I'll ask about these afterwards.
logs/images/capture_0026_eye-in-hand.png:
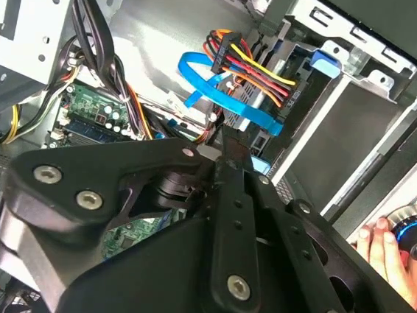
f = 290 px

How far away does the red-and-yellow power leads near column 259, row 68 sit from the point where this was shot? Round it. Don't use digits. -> seventeen centimetres
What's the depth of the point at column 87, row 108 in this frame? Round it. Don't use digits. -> thirty-two centimetres
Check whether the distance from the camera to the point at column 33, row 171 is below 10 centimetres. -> yes
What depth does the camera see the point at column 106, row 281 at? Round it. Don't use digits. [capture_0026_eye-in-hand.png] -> six centimetres
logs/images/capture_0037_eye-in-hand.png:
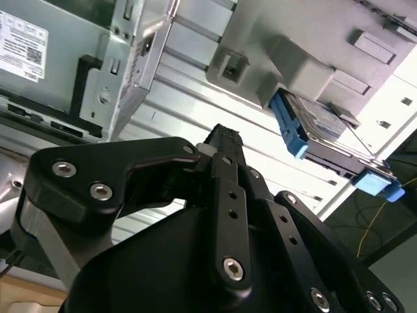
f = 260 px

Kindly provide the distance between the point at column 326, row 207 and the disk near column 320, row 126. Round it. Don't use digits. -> twenty-seven centimetres
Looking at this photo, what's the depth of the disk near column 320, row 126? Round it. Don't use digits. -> twenty-six centimetres
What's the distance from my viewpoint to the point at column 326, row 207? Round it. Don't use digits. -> forty-seven centimetres
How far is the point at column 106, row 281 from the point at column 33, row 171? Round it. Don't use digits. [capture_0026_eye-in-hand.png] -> three centimetres
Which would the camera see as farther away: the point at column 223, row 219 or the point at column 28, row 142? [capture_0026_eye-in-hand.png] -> the point at column 28, row 142
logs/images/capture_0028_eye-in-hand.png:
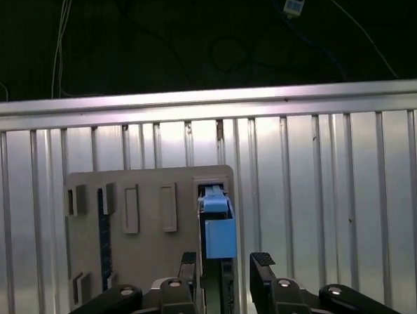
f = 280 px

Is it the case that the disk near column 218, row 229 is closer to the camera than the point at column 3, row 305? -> yes
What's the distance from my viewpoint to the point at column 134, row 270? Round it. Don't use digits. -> thirty-four centimetres
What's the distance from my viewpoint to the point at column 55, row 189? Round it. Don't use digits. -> thirty-five centimetres
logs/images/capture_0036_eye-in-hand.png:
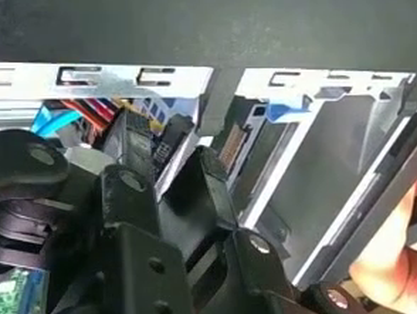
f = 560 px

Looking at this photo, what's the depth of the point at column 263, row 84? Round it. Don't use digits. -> eighteen centimetres
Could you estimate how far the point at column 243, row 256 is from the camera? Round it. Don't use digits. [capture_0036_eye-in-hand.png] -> thirteen centimetres
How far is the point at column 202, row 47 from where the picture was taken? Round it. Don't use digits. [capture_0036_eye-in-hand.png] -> fifteen centimetres
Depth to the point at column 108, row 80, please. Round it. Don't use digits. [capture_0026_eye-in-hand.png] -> twenty-four centimetres
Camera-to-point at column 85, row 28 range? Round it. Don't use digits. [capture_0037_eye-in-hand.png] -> eighteen centimetres
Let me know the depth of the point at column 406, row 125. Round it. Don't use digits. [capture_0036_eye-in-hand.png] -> twenty-four centimetres
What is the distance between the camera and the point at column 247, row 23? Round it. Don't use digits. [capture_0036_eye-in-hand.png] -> fifteen centimetres
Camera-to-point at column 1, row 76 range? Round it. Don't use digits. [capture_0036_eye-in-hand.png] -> twelve centimetres
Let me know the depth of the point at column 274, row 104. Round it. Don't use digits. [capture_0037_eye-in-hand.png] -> thirty-one centimetres
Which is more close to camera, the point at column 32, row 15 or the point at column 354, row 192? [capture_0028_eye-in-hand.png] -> the point at column 354, row 192
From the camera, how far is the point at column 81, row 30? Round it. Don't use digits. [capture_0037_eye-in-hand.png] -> eighteen centimetres
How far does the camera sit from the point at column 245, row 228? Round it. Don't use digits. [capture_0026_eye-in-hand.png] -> nine centimetres
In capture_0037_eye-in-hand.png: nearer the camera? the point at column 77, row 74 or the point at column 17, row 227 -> the point at column 17, row 227
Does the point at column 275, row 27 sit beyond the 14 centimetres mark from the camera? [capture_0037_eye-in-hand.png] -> yes
